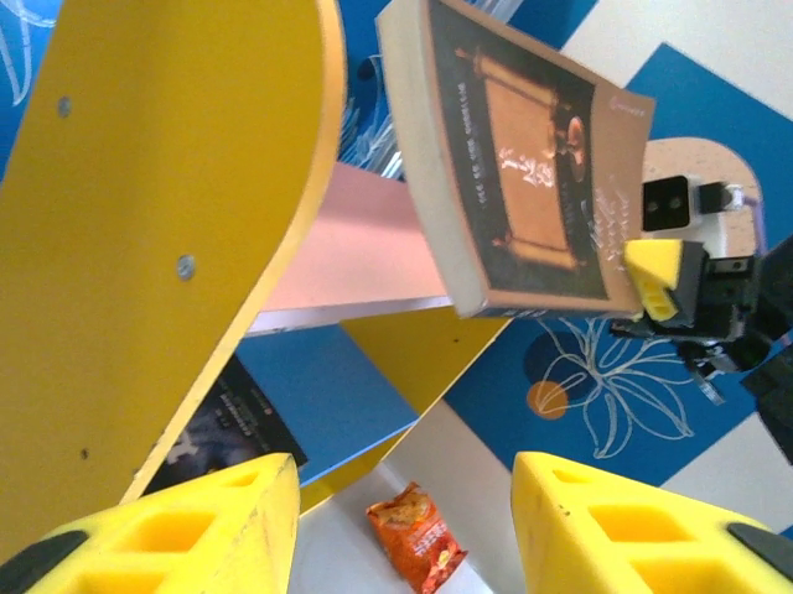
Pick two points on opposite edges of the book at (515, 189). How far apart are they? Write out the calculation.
True size ~ 14.8 cm
Edges: (515, 31), (515, 316)
Size in pixels = 316 - 31 = 285 px
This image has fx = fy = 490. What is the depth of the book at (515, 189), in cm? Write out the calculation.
Distance from the camera = focal length * true size / size in pixels = 490 * 14.8 / 285 = 25.4 cm
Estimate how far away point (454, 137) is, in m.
0.215
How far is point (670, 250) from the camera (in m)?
0.314
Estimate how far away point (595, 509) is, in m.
0.069
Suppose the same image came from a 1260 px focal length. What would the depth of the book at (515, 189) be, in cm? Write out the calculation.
Distance from the camera = focal length * true size / size in pixels = 1260 * 14.8 / 285 = 65.4 cm
